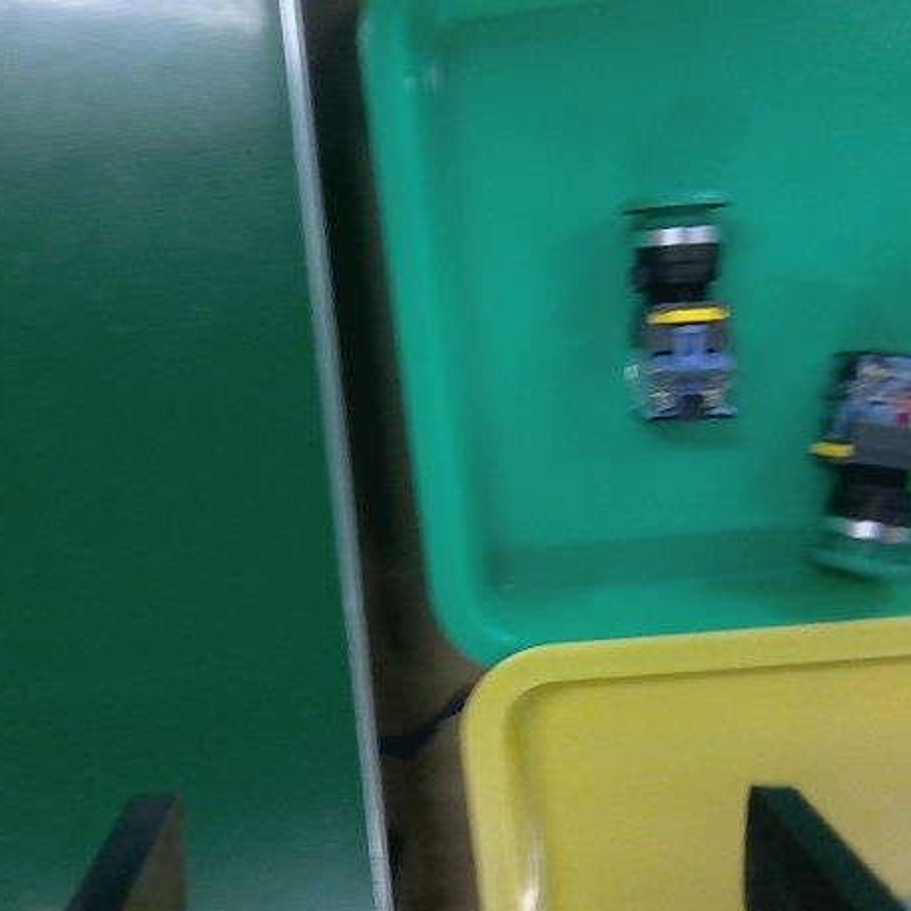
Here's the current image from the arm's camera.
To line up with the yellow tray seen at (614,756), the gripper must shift right.
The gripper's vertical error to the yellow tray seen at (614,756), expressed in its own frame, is 7.2 cm down.
